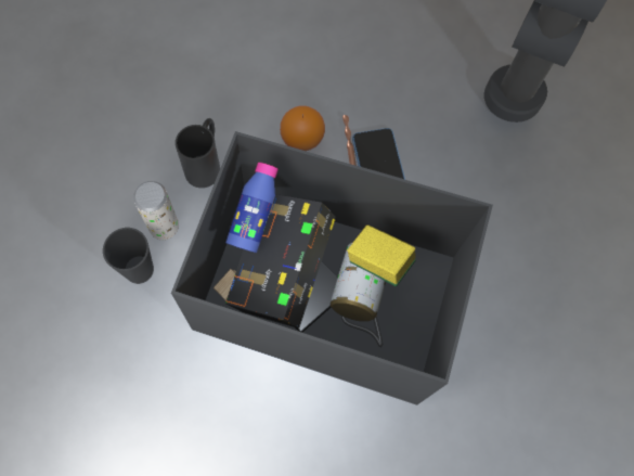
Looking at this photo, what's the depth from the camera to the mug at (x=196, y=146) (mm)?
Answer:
1196 millimetres
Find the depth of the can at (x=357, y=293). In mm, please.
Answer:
1050 millimetres
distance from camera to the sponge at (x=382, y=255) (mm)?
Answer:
1028 millimetres
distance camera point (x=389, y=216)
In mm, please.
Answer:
1106 millimetres
